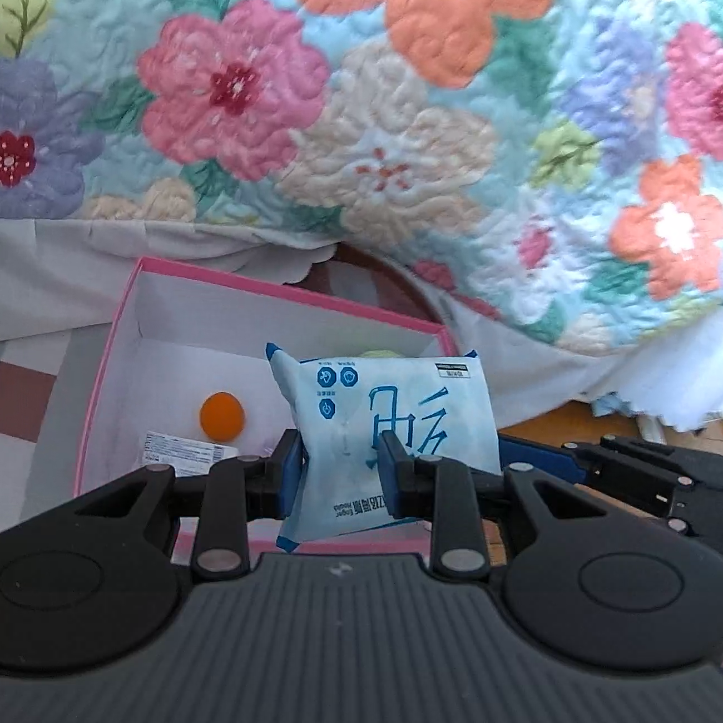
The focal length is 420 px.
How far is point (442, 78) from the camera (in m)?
0.214
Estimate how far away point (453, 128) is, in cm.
24.1
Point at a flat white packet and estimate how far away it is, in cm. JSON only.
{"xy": [184, 452], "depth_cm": 30.4}
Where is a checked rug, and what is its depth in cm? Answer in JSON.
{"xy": [1, 401], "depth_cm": 27.4}
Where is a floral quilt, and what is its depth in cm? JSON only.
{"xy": [390, 139], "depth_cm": 25.8}
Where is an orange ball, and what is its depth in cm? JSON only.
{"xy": [222, 415], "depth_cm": 32.4}
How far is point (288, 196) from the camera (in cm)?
32.4
